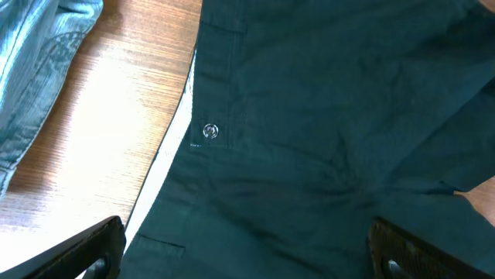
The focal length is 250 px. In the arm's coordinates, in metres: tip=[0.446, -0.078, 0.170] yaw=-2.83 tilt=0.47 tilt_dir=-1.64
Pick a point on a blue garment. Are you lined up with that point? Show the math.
Blue garment: pixel (45, 25)
Spot straight below the gripper: (216, 167)
Gap right in the image ≈ -0.141 m
Gap up in the image ≈ 0.121 m
Image right, in the arm's axes = (cos(yaw), sin(yaw)) = (cos(-2.83), sin(-2.83)) = (-0.952, -0.307)
Image up, in the arm's axes = (-sin(yaw), cos(yaw)) = (0.307, -0.952)
Move = gap right × image right + gap up × image up = -0.141 × (-0.952, -0.307) + 0.121 × (0.307, -0.952) = (0.171, -0.072) m
New position = tip + move = (0.446, -0.078) + (0.171, -0.072) = (0.617, -0.150) m
Length of the move = √(0.171² + (-0.072)²) = 0.186 m
Lined up (within 0.02 m)? 0.186 ≥ 0.02, so no
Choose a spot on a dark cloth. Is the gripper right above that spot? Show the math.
Dark cloth: pixel (344, 85)
Spot straight below the gripper: (216, 167)
Gap right in the image ≈ 0.146 m
Gap up in the image ≈ 0.092 m
Image right, in the arm's axes = (cos(yaw), sin(yaw)) = (cos(-2.83), sin(-2.83)) = (-0.952, -0.307)
Image up, in the arm's axes = (-sin(yaw), cos(yaw)) = (0.307, -0.952)
Move = gap right × image right + gap up × image up = 0.146 × (-0.952, -0.307) + 0.092 × (0.307, -0.952) = (-0.111, -0.132) m
New position = tip + move = (0.446, -0.078) + (-0.111, -0.132) = (0.335, -0.210) m
Length of the move = √((-0.111)² + (-0.132)²) = 0.172 m
Lined up (within 0.02 m)? 0.172 ≥ 0.02, so no
